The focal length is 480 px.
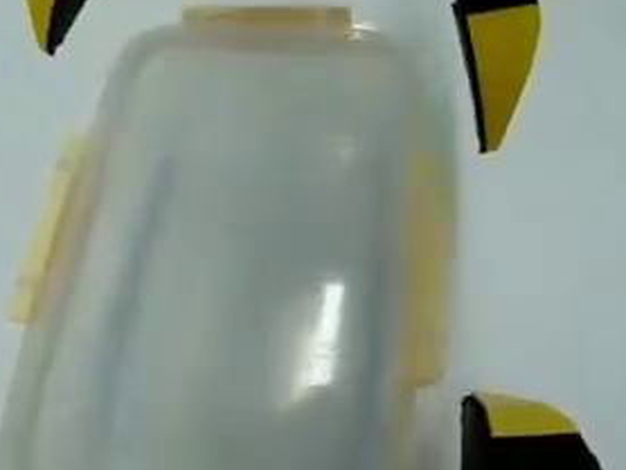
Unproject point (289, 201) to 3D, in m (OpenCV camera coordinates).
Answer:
(-0.010, -0.015, 0.209)

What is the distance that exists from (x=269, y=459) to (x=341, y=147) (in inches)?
5.44

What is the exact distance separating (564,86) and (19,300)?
303mm

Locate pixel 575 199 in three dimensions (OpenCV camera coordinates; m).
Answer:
(0.130, -0.014, 0.209)

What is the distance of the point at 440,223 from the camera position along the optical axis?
0.205 meters

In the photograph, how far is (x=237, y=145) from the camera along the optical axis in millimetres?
220

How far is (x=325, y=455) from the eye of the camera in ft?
0.556

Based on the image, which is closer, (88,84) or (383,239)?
(383,239)

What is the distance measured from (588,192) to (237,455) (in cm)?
19.8

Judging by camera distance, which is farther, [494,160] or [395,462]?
[494,160]

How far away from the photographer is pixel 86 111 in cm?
23.1

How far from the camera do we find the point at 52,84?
23.9cm

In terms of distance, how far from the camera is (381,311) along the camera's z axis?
19.1 cm

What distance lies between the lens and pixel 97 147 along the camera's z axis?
8.54 inches

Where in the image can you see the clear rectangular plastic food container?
[239,300]

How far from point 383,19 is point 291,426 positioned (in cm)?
21.4

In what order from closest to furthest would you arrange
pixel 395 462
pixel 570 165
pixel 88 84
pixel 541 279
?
pixel 395 462, pixel 541 279, pixel 570 165, pixel 88 84

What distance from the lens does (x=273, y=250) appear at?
201mm

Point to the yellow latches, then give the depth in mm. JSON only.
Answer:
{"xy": [52, 237], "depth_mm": 197}
